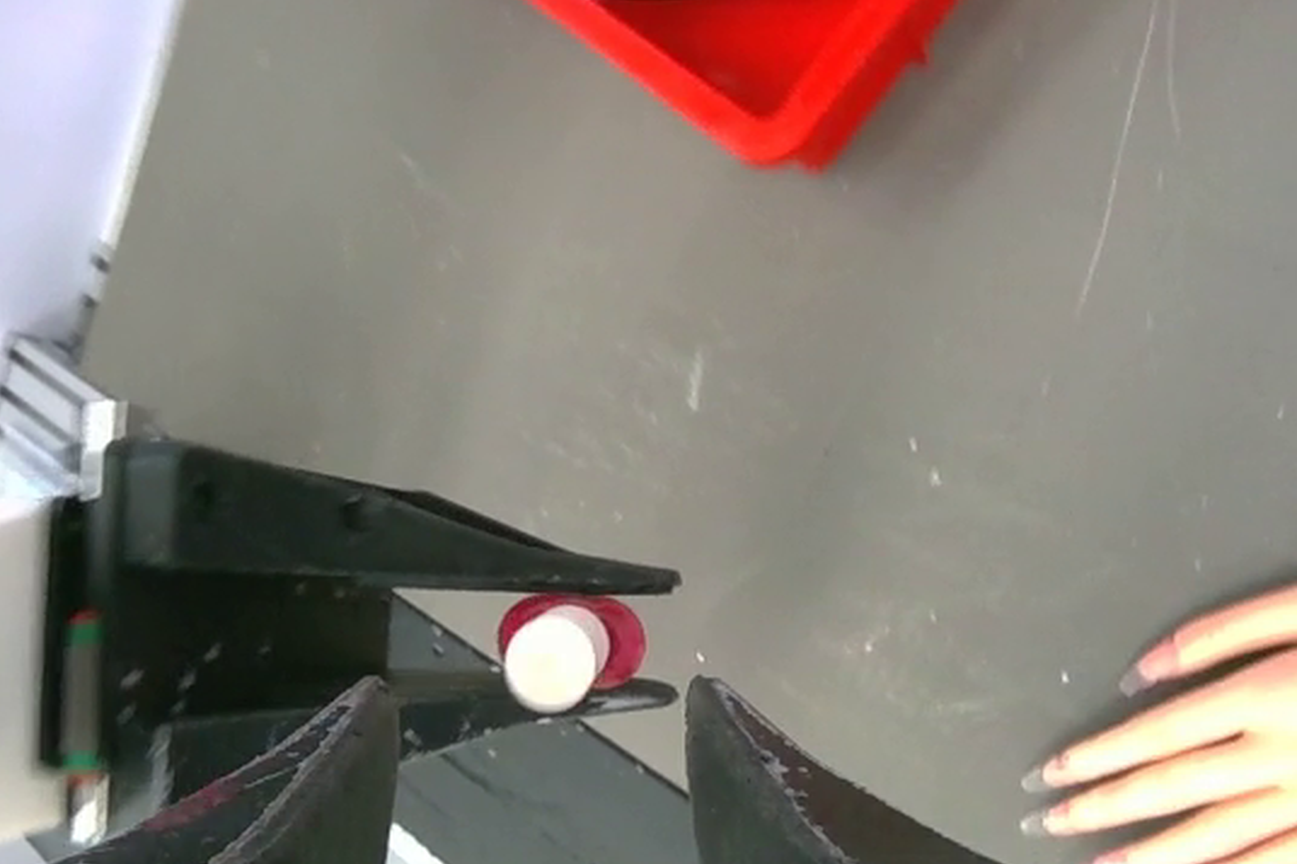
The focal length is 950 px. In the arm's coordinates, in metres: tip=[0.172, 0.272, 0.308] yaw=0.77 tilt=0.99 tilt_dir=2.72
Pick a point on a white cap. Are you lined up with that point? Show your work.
White cap: at (552, 664)
Spot straight below the gripper: (566, 688)
Error right in the picture ≈ -0.001 m
Error up in the picture ≈ 0.004 m
Picture right, in the arm's axes = (cos(yaw), sin(yaw)) = (cos(0.77), sin(0.77)) = (0.718, 0.696)
Picture up, in the arm's axes = (-sin(yaw), cos(yaw)) = (-0.696, 0.718)
Move = error right * picture right + error up * picture up = -0.001 * (0.718, 0.696) + 0.004 * (-0.696, 0.718) = (-0.004, 0.002) m
Goal = tip + move = (0.172, 0.272) + (-0.004, 0.002) = (0.168, 0.274) m
Distance to move = sqrt((-0.004)^2 + 0.002^2) = 0.004 m
Lined up (within 0.02 m)? 0.004 < 0.02, so yes
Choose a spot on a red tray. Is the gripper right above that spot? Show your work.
Red tray: at (777, 61)
Spot straight below the gripper: (566, 688)
Error right in the picture ≈ -0.043 m (measured parallel to the ground, though from here the point appears right of the landing spot)
Error up in the picture ≈ 0.247 m
Picture right, in the arm's axes = (cos(yaw), sin(yaw)) = (cos(0.77), sin(0.77)) = (0.718, 0.696)
Picture up, in the arm's axes = (-sin(yaw), cos(yaw)) = (-0.696, 0.718)
Move = error right * picture right + error up * picture up = -0.043 * (0.718, 0.696) + 0.247 * (-0.696, 0.718) = (-0.203, 0.147) m
Goal = tip + move = (0.172, 0.272) + (-0.203, 0.147) = (-0.031, 0.419) m
Distance to move = sqrt((-0.203)^2 + 0.147^2) = 0.251 m
Lined up (within 0.02 m)? 0.251 >= 0.02, so no
